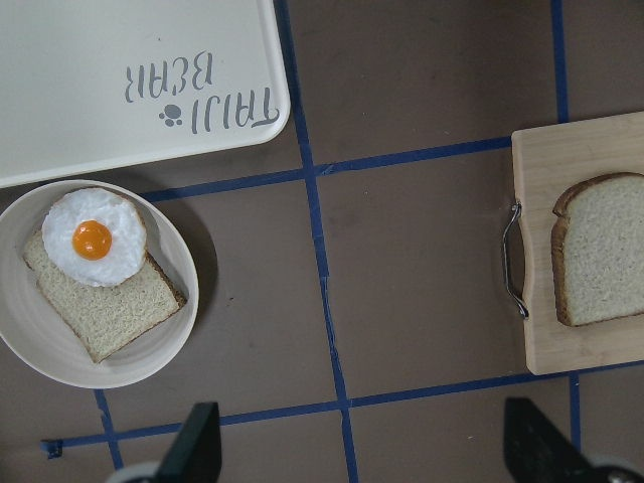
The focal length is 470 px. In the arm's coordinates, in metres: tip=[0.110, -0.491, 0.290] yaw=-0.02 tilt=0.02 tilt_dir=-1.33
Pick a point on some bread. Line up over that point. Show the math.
Bread: pixel (598, 230)
Going straight down, the gripper lands at: (335, 260)
Error right in the image: about 0.238 m
Error up in the image: about 0.026 m
Image right, in the arm's axes = (cos(yaw), sin(yaw)) = (cos(-0.02), sin(-0.02)) = (1.000, -0.020)
Image up, in the arm's axes = (-sin(yaw), cos(yaw)) = (0.020, 1.000)
Move = error right * image right + error up * image up = 0.238 * (1.000, -0.020) + 0.026 * (0.020, 1.000) = (0.239, 0.021) m
Target = tip + move = (0.110, -0.491) + (0.239, 0.021) = (0.349, -0.470) m
Length of the move = sqrt(0.239^2 + 0.021^2) = 0.240 m
Lined up before moving (within 0.02 m)? 0.240 >= 0.02, so no
